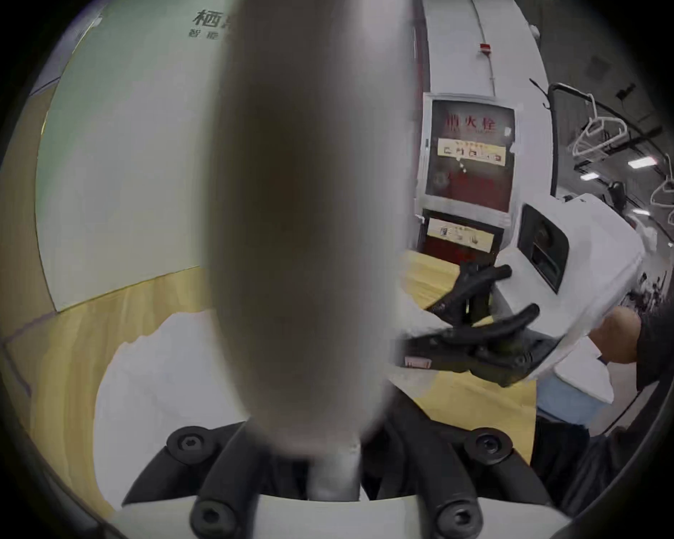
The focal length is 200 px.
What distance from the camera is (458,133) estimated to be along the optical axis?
0.963m

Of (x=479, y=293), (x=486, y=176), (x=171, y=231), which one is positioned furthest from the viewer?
(x=486, y=176)

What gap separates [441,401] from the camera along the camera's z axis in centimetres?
19.2

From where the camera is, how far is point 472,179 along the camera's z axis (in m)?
1.011

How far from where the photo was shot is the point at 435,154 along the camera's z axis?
1.110m

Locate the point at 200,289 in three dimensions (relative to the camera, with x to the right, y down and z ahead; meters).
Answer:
(-0.309, 0.045, 0.398)

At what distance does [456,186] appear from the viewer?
1.090 m

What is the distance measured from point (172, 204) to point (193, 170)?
0.355 feet

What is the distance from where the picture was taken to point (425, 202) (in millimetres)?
1256

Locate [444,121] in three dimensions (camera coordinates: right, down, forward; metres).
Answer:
(0.694, -0.969, 0.988)

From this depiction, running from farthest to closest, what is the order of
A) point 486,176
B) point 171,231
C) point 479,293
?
point 486,176 → point 171,231 → point 479,293

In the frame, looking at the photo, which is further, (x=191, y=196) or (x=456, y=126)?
(x=456, y=126)

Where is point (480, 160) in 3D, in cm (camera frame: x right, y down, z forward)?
(87.6, -66.8, 93.7)

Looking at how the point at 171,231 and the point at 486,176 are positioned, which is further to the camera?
the point at 486,176

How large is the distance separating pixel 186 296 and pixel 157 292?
3.79 inches

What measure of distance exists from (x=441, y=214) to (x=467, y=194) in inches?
8.88

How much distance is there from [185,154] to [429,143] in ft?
4.414

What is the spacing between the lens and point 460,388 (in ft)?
0.668

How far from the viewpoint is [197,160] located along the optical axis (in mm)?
426

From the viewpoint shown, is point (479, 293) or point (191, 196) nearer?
point (479, 293)

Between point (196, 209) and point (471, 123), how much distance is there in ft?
4.912

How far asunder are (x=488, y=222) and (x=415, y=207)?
0.505m

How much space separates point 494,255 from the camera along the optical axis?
3.433ft
